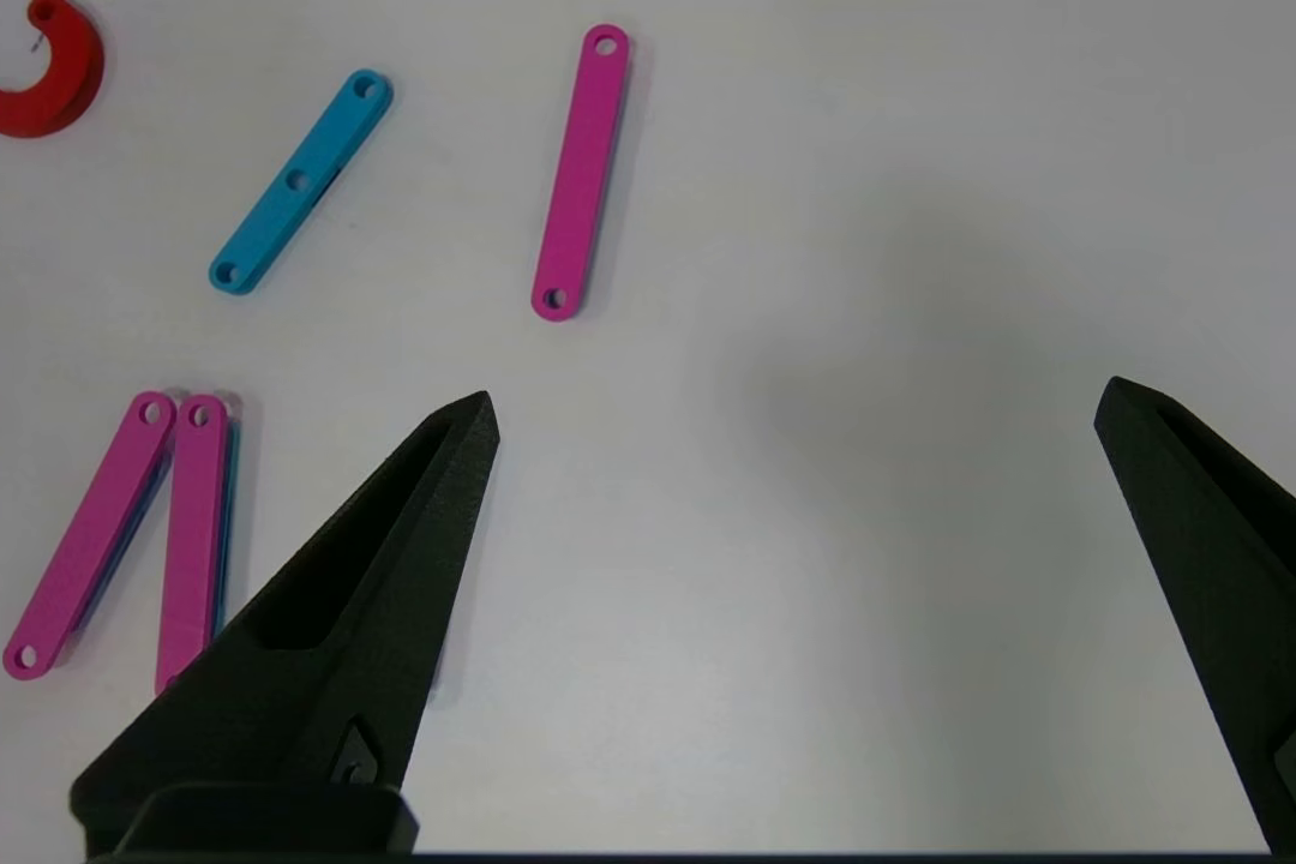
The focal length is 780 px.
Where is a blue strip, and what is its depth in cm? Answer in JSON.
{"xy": [361, 103], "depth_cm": 34.0}
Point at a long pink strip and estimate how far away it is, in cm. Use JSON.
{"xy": [201, 448], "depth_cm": 32.6}
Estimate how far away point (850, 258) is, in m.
0.330
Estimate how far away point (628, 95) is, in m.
0.343
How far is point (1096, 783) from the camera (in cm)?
30.1
